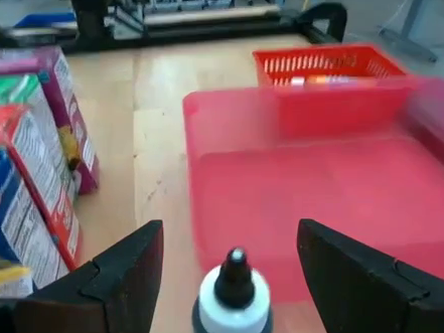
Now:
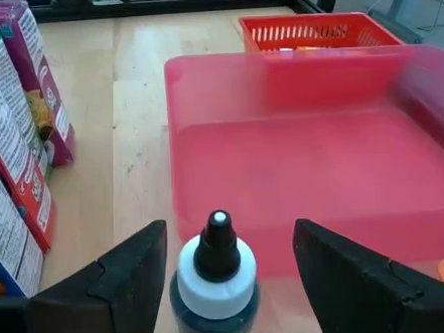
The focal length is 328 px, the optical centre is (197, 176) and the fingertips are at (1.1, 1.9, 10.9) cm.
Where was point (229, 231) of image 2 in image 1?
[245, 266]
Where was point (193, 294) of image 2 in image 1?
[213, 321]
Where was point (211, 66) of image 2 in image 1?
[226, 99]
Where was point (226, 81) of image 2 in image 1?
[239, 112]
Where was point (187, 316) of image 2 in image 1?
out of view
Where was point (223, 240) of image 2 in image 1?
[239, 273]
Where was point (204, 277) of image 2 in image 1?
[223, 306]
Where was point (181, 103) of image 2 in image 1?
[198, 133]
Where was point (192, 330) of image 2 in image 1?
out of view
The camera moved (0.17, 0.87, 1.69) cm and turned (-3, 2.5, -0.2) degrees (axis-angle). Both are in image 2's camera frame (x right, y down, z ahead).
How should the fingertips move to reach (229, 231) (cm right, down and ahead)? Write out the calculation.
Match in image 1: (245, 266)
Lens distortion: small
Without the rotation = (245, 266) rotated by (3, -2.5, 0.2) degrees = (230, 247)
Shift in y = 247 - 231 = 16 px
Pixels from centre = 247 - 176 = 71 px
Depth = (focal length * move down - pixels from centre * move ahead) / shift = (328 * 0.87 - 71 * 1.69) / 16 = (285.36 - 119.99) / 16 = 165.37 / 16 = 10.3 cm
Right of the camera = (x - centre x) * depth / focal length = (229 - 197) * 10.3 / 328 = 1.0 cm
Down from the camera = (y - centre y) * depth / focal length = (231 - 176) * 10.3 / 328 = 1.7 cm
Offset = (right, down, depth) - fingertips = (1.0, 1.7, 10.3) - (1.1, 1.9, 10.9) = (-0.1, -0.2, -0.6) cm
Between the fingers? yes
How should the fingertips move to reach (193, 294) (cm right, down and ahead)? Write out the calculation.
Match in image 1: (213, 321)
Lens distortion: small
Without the rotation = (213, 321) rotated by (3, -2.5, 0.2) degrees = (198, 301)
Shift in y = 301 - 294 = 7 px, too small to triangulate
Depth by eye ≈ 10.3 cm
Right of the camera = (x - centre x) * depth / focal length = (193 - 197) * 10.3 / 328 = -0.1 cm
Down from the camera = (y - centre y) * depth / focal length = (294 - 176) * 10.3 / 328 = 3.7 cm
Offset = (right, down, depth) - fingertips = (-0.1, 3.7, 10.3) - (1.1, 1.9, 10.9) = (-1.2, 1.8, -0.6) cm
Between the fingers? maybe
